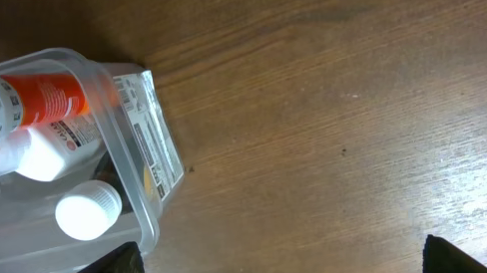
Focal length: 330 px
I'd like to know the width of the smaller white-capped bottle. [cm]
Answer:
3.6
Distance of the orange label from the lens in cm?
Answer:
15.6
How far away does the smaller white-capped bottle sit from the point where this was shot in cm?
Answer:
17.7
